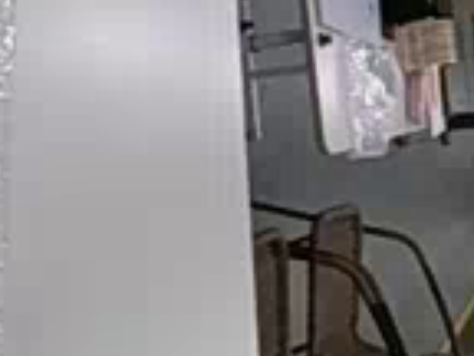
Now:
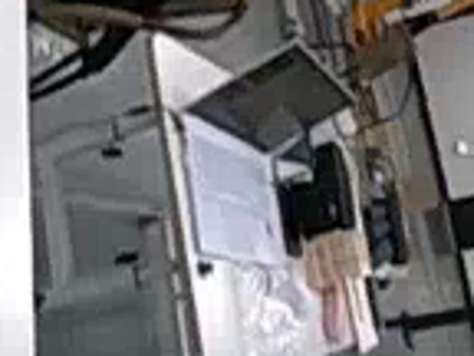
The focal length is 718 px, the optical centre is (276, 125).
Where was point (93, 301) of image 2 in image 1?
hidden
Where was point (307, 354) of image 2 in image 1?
[393, 130]
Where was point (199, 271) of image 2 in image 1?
[319, 42]
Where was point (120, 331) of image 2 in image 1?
hidden
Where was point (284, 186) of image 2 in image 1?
out of view
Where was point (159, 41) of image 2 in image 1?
out of view
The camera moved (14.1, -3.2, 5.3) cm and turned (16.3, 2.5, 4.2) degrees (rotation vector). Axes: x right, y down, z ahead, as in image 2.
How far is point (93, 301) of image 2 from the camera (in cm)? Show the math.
Match in image 1: hidden, so can't triangulate
Estimated depth: about 204.4 cm
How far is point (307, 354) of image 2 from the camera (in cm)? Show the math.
Match in image 1: (393, 130)
Lens distortion: small
With the camera's turn undone = (393, 130) rotated by (-16.3, -2.5, -4.2) degrees = (373, 332)
Parallax in x = 373 - 307 = 66 px
Pixels from centre = 373 - 276 = 97 px
Depth = (focal length * move right - pixels from centre * move ahead) / parallax = (718 * 14.1 - 97 * 5.3) / 66 = (10123.8 - 514.1) / 66 = 9609.7 / 66 = 145.6 cm
